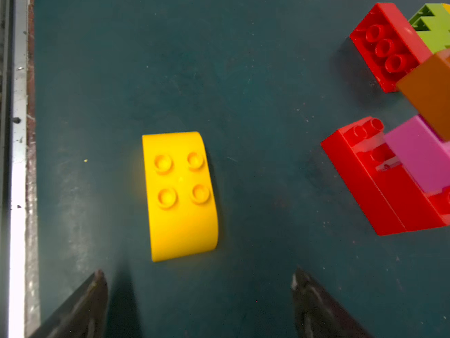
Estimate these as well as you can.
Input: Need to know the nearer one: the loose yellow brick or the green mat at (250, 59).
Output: The loose yellow brick.
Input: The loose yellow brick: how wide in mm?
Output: 31 mm.
